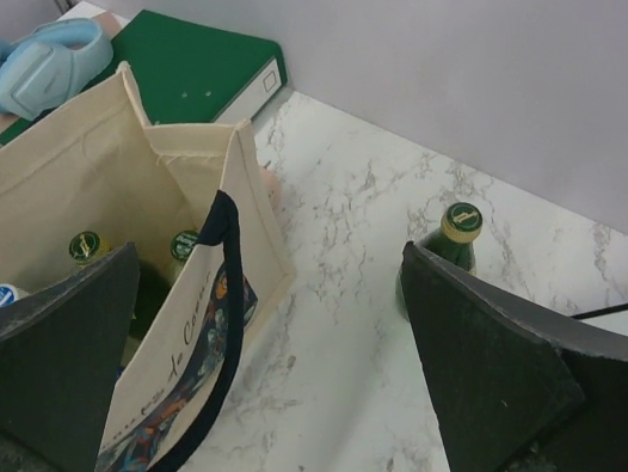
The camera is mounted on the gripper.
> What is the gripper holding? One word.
Nothing
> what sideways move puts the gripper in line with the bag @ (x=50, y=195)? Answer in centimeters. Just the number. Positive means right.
-17.3
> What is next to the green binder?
A cream tote bag is next to the green binder.
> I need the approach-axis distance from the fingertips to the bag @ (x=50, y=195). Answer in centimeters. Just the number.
15.8
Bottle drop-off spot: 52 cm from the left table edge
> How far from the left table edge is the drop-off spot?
The drop-off spot is 52 cm from the left table edge.
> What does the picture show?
A gripper is above a marble-patterned surface with a cream bag containing bottles, a green bottle standing outside it, a green binder and light blue headphones.
